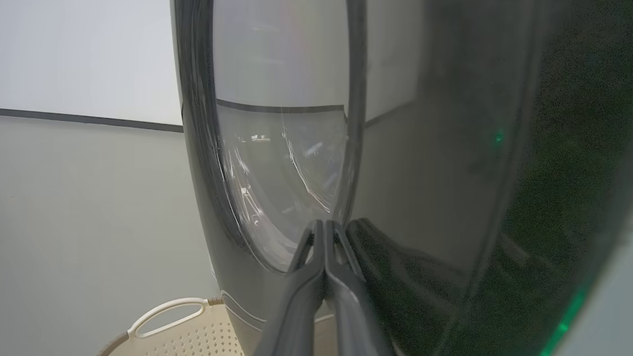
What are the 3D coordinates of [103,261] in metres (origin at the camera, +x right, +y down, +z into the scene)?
(-0.493, 0.195, 0.627)

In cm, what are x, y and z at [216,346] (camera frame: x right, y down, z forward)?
(-15.9, 26.9, 43.5)

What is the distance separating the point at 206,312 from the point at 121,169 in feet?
2.641

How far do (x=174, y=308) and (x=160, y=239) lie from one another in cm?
37.3

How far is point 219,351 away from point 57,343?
0.290 m

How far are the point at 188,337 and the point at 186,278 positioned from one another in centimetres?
22.5

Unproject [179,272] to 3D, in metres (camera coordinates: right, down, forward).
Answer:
(-0.317, 0.219, 0.636)

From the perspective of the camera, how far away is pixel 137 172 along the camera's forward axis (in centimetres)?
101.1

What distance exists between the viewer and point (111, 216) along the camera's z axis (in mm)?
782

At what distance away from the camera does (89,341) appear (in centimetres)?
46.3

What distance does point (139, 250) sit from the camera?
0.677m

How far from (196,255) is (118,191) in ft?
1.445

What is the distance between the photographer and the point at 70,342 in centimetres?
45.4

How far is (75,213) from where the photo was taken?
0.770m

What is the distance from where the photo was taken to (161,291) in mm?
579

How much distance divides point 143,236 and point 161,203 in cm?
16.4

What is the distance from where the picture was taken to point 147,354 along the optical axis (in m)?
0.384

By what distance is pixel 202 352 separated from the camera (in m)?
0.435
